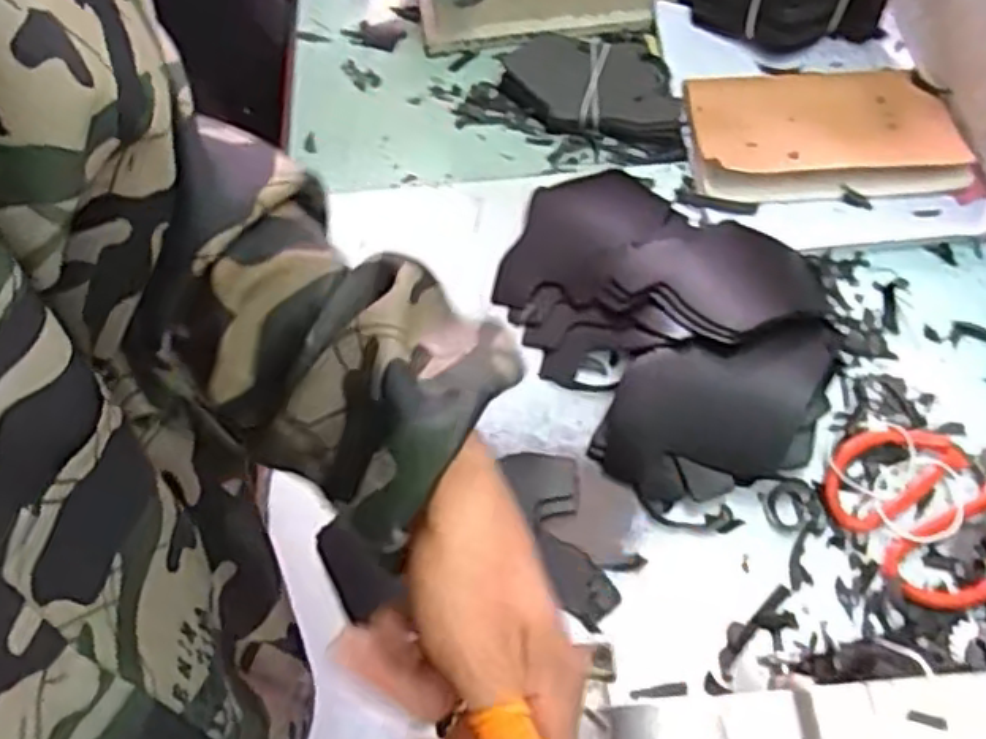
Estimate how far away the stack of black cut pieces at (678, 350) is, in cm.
63.3
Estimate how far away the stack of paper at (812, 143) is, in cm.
72.3
